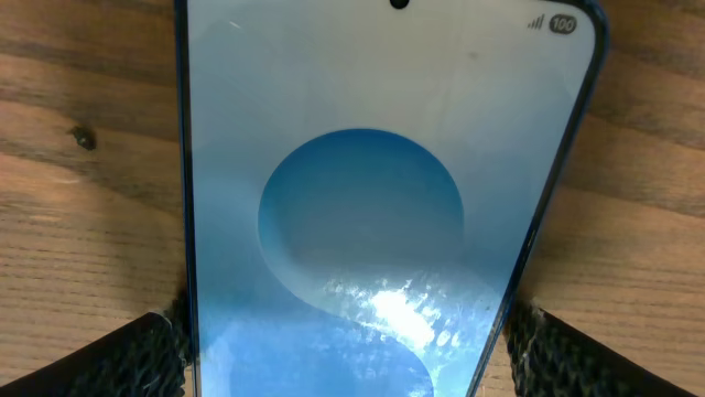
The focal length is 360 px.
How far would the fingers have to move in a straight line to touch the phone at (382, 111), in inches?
2.3

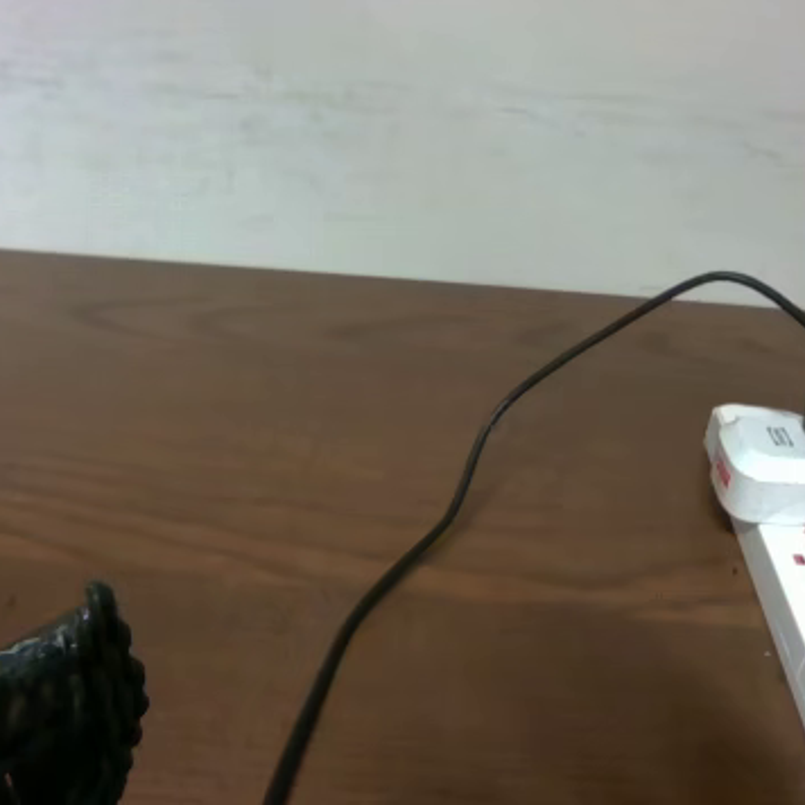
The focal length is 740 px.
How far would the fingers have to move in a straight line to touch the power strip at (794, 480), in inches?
10.5

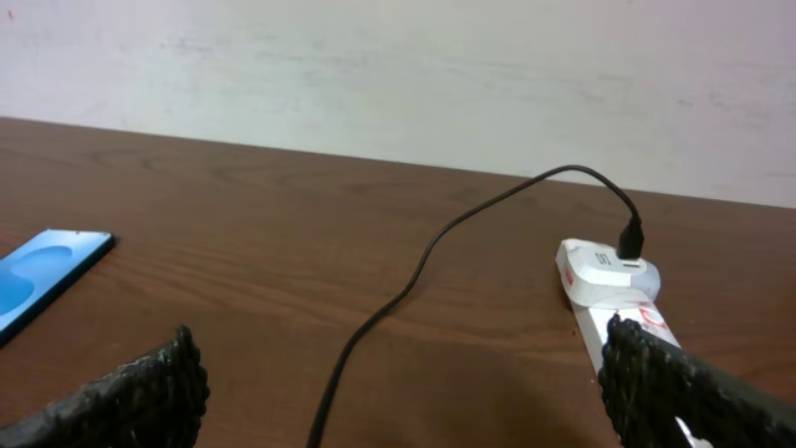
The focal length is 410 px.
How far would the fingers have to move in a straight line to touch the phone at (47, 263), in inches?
16.0

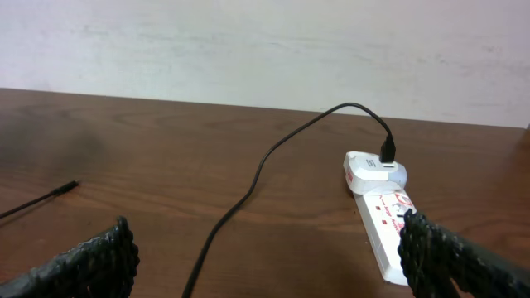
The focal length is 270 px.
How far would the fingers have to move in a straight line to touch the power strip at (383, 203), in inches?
10.6

